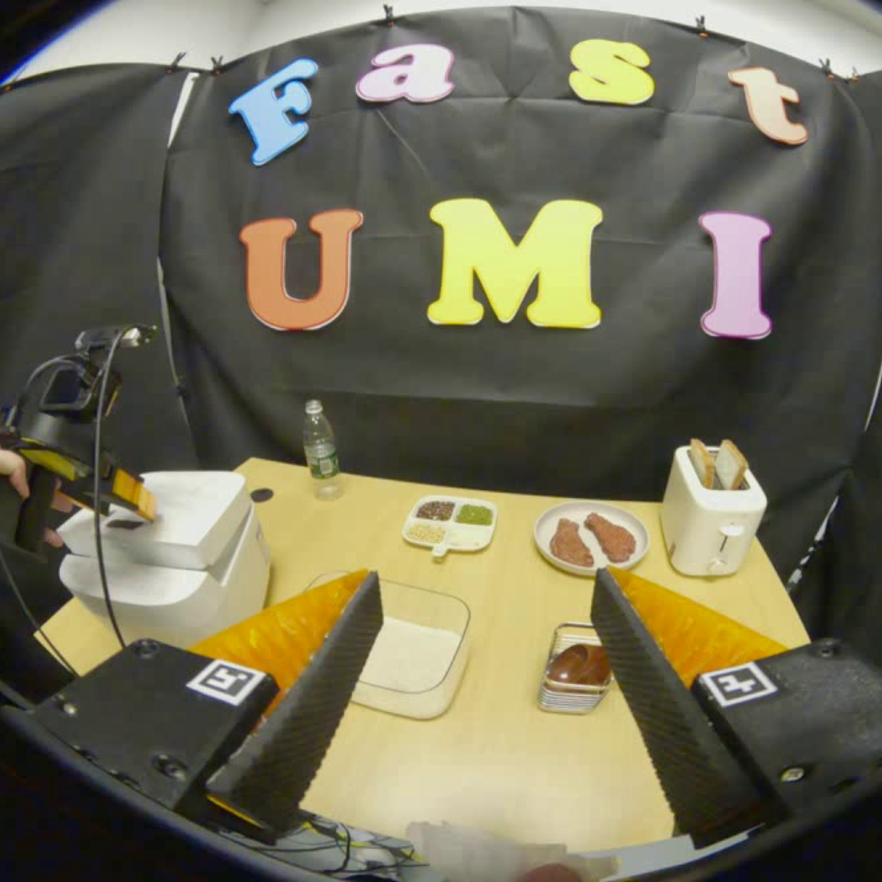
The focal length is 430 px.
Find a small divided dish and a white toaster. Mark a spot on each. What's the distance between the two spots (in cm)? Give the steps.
Small divided dish: pixel (450, 521), depth ≈ 75.6 cm
White toaster: pixel (711, 518), depth ≈ 54.3 cm
Offset in the image plane ≈ 39.1 cm
Depth offset = 75.6 - 54.3 = 21.3 cm
Distance = √(offset in the image plane² + depth offset²) = √(39.1² + 21.3²) = 44.5 cm
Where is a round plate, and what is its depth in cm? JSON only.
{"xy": [581, 508], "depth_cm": 78.6}
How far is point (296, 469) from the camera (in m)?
0.956
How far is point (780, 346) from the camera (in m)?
0.799
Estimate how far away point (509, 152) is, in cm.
76.8
